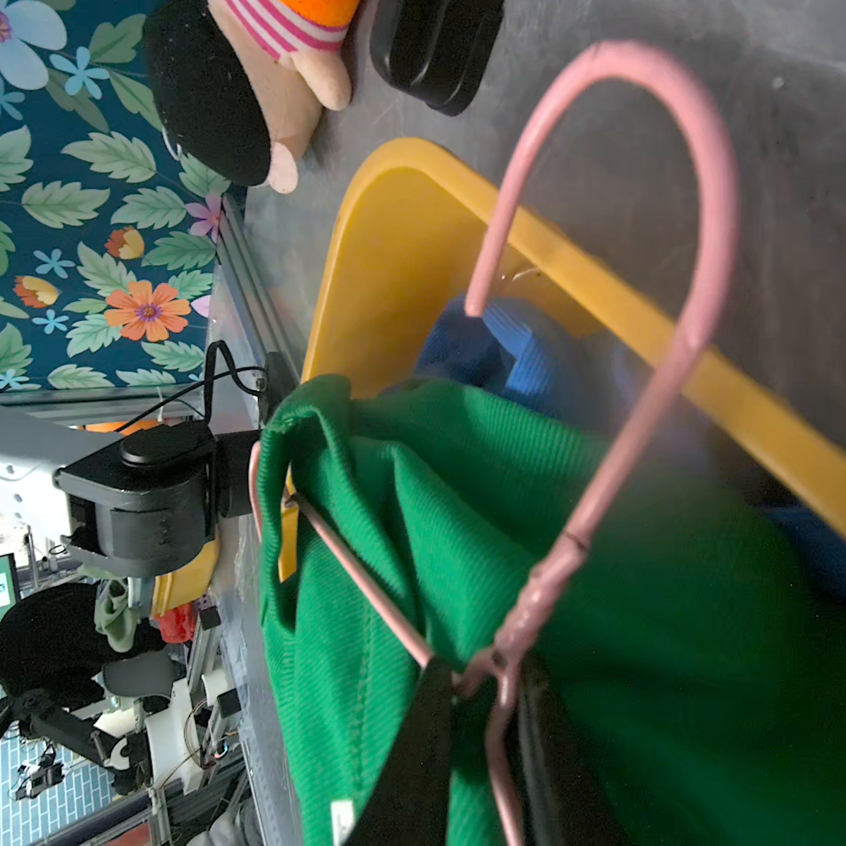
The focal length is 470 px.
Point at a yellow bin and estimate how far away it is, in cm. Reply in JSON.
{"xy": [375, 345], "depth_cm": 22.0}
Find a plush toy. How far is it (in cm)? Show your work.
Position in the image: (248, 72)
Edge pixels: (155, 96), (350, 96)
Span in pixels = 350 − 155 = 195 px
Real span ≈ 12.7 cm
Depth = focal length × real span ÷ span in pixels = 470 × 12.7 ÷ 195 = 30.6 cm
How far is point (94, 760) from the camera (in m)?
0.840
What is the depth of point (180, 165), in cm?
51.5
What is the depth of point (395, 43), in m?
0.204
